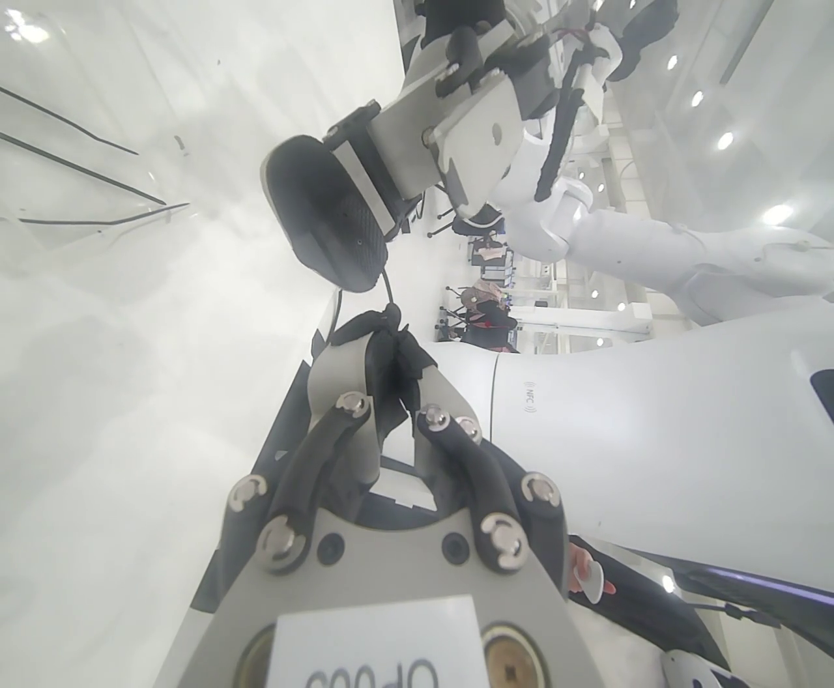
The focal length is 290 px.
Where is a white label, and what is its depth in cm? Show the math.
Location: (424, 644)
Edge pixels: (274, 641), (480, 641)
Size in pixels = 480 − 274 = 206 px
True size ≈ 3.3 cm
Depth = focal length × true size ÷ size in pixels = 290 × 3.3 ÷ 206 = 4.6 cm
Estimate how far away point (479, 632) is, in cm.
4.9
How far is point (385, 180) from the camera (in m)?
0.146
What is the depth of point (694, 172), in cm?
398.3
